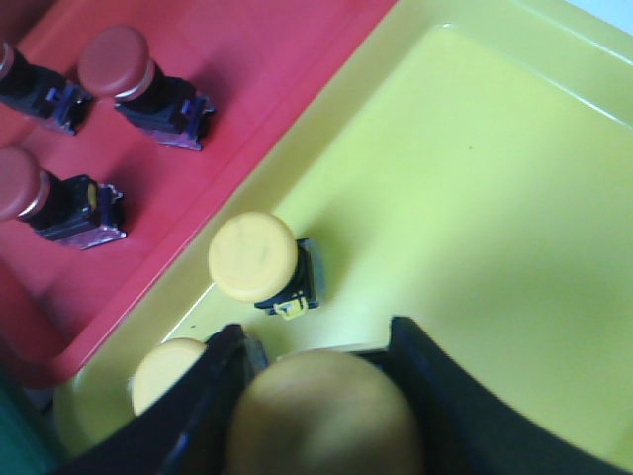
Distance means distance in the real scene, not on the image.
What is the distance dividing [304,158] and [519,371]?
0.155 metres

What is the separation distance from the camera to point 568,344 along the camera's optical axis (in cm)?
22.8

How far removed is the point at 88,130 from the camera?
0.328 metres

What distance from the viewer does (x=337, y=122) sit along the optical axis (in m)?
0.280

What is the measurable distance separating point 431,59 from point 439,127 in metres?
0.043

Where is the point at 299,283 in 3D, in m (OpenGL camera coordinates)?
(-0.007, -0.027, -0.231)

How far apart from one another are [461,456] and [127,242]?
272mm

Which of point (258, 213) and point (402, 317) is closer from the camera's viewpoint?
point (402, 317)

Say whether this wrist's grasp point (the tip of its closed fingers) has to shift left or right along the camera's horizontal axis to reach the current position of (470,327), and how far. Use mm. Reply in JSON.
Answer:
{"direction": "right", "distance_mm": 74}

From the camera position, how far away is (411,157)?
271 millimetres

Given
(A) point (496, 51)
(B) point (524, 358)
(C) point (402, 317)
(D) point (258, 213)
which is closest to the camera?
(C) point (402, 317)

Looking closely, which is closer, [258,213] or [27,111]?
[258,213]

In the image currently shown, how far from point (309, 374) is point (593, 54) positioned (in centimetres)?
22.4

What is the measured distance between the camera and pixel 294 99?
0.866 feet

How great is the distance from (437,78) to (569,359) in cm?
16.2

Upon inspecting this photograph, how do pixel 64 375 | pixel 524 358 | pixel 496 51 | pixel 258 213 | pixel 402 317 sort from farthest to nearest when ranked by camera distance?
pixel 496 51
pixel 64 375
pixel 524 358
pixel 258 213
pixel 402 317

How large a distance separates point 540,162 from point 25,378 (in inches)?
11.31

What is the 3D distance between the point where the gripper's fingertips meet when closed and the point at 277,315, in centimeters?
15.4

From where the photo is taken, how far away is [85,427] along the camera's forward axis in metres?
0.247

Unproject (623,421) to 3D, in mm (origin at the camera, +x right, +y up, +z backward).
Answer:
(136, -85, -215)

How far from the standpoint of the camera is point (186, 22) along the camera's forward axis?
33.1 cm

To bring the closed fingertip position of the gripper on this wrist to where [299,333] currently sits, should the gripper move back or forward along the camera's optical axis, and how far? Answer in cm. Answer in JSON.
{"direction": "forward", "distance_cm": 14.6}

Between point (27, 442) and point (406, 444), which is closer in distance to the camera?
point (406, 444)

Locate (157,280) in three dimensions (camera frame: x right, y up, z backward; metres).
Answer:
(-0.082, -0.029, -0.257)

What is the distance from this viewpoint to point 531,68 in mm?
266

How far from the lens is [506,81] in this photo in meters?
0.268

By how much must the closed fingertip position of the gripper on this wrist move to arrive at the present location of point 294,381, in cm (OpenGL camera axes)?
(-0.7, 0.2, 2.2)
